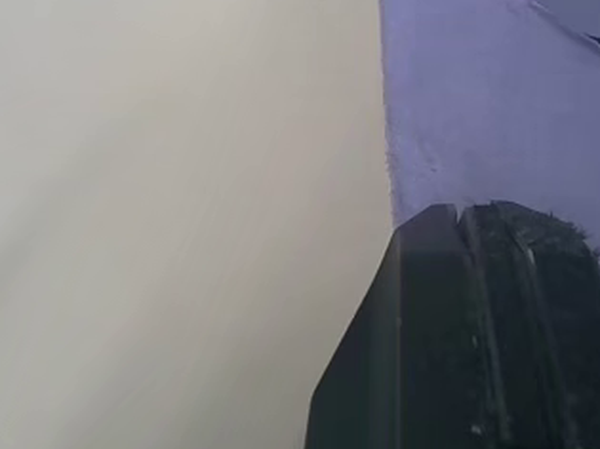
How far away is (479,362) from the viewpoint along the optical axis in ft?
0.20

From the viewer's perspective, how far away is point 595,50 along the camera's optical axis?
0.11 meters

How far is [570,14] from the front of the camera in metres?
0.11

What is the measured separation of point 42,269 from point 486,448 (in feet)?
0.24

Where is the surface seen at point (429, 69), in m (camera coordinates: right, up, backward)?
(0.020, 0.024, -0.115)

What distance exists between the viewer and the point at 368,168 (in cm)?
11.0

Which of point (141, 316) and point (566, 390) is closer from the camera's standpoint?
point (566, 390)

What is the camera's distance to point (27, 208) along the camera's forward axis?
117 millimetres

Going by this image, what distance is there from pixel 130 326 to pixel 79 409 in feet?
0.04

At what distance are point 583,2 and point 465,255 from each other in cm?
6.3

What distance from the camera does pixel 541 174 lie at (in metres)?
0.10

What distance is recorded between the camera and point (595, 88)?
10.5 centimetres

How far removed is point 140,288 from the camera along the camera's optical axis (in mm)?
105

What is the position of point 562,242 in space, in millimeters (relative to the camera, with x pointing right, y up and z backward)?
(26, -2, -71)

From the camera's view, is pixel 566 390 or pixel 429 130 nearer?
pixel 566 390

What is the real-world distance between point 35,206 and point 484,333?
0.252 feet

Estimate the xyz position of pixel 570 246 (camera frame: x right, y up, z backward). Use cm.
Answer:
(2.6, -0.2, -7.1)

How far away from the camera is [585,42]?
0.11m

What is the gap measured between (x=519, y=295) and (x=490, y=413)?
0.043ft
